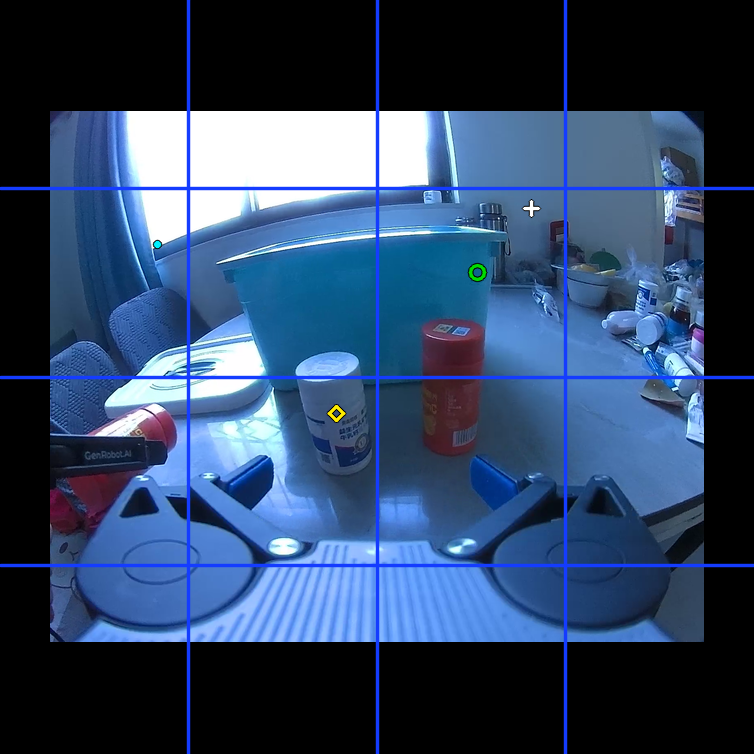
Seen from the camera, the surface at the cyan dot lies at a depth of 0.979m.
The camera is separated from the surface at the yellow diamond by 0.203m.
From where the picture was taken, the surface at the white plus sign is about 0.684m away.
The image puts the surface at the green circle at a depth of 0.267m.
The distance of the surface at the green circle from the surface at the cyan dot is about 1.383m.
